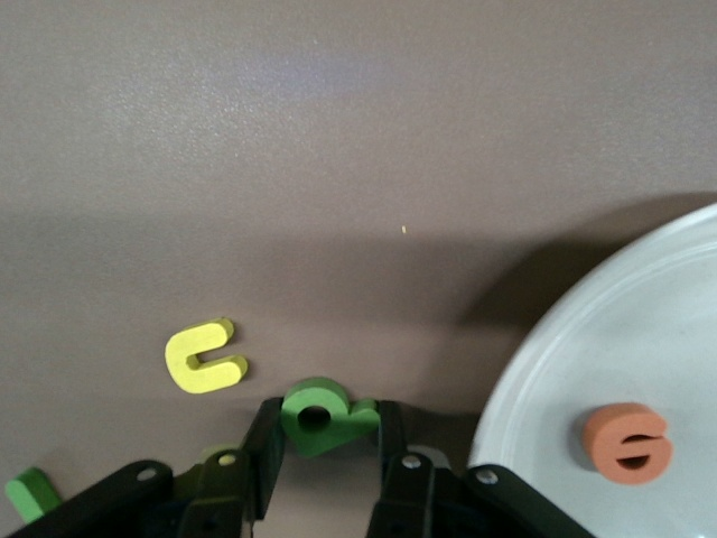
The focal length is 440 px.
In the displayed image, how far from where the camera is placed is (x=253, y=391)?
15.5 centimetres

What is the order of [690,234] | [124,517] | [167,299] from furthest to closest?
[167,299] → [690,234] → [124,517]

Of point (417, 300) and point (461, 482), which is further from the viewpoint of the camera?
point (417, 300)

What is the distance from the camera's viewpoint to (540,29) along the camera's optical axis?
13.2cm

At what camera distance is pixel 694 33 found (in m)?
0.130

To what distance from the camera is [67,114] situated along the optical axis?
0.141 meters

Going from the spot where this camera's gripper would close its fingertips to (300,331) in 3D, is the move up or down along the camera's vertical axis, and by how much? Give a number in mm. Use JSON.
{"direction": "up", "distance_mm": 39}

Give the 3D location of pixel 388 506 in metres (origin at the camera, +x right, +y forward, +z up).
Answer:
(0.006, 0.094, -0.051)

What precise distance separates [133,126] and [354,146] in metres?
0.073

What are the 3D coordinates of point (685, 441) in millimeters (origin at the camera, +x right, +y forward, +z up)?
(110, 146, -58)

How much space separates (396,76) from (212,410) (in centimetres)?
13.1

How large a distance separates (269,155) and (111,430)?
11.7cm

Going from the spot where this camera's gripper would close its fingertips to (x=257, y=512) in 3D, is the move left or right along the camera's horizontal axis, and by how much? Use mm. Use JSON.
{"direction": "left", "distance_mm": 19}

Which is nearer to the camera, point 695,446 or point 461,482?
point 461,482

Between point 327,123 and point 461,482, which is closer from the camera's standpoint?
point 461,482

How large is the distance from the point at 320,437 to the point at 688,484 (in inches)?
5.02

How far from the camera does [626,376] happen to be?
142 mm

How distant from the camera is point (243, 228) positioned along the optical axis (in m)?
0.145

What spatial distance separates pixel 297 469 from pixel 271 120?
0.404 ft

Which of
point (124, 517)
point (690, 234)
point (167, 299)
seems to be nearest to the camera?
point (124, 517)

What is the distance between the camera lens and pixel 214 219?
145 mm

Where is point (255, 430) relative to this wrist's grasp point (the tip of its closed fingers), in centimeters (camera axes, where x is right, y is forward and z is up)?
(-2.2, -2.8, 0.9)

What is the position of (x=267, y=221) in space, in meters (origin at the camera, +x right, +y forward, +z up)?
(-0.031, 0.144, 0.016)

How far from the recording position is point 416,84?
0.136 m

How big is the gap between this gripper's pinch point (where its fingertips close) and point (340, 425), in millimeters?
18

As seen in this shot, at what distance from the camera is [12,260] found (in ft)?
0.494

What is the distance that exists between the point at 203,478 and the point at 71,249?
94 mm
